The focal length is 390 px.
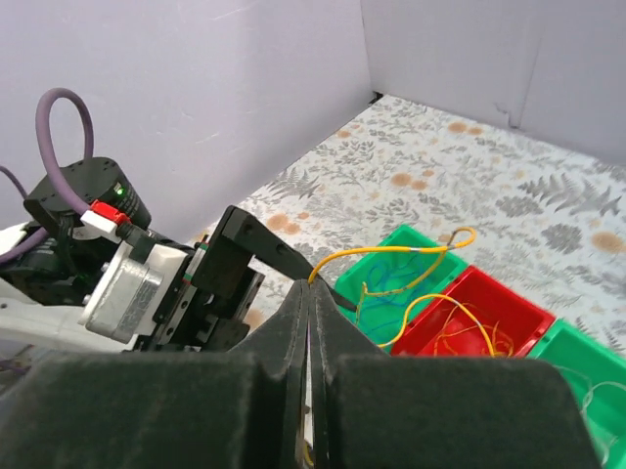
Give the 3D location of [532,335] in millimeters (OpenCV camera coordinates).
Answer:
(256, 113, 444)

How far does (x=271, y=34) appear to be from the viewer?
30.22 inches

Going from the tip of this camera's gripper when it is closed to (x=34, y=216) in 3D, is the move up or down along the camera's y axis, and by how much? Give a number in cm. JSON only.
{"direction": "up", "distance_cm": 3.5}

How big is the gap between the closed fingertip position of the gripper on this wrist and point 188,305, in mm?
147

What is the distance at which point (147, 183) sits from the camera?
29.07 inches

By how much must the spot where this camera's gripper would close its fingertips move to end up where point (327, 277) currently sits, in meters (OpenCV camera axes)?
(0.025, 0.048, 0.511)

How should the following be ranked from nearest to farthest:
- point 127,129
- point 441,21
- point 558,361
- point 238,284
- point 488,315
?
point 238,284, point 558,361, point 488,315, point 127,129, point 441,21

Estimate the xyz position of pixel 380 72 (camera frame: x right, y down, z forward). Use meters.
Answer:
(0.171, -0.426, 0.982)

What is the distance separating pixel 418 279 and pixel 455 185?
24.1 cm

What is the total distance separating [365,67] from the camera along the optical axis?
3.247 feet

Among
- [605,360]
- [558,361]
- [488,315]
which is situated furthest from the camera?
[488,315]

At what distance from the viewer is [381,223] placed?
28.08 inches

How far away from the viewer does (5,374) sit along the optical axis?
2.166ft

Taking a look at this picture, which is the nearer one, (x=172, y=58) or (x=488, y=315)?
(x=488, y=315)

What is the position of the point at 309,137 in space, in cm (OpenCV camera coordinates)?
(-1.0, -25.6, 97.0)

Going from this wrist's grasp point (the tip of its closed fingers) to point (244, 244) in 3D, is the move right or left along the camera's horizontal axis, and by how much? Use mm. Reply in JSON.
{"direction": "left", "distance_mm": 45}

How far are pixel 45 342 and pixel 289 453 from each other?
0.524 metres

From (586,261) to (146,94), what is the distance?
30.04 inches

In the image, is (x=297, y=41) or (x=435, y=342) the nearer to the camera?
(x=435, y=342)

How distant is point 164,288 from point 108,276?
38 mm

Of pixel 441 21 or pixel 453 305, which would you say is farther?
pixel 441 21

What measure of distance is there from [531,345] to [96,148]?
710mm

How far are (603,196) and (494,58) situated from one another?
0.329 meters

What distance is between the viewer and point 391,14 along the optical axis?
0.848 meters

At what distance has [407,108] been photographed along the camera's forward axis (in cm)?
93.7

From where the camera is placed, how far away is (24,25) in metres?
0.517

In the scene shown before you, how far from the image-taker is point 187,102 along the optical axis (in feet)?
2.350
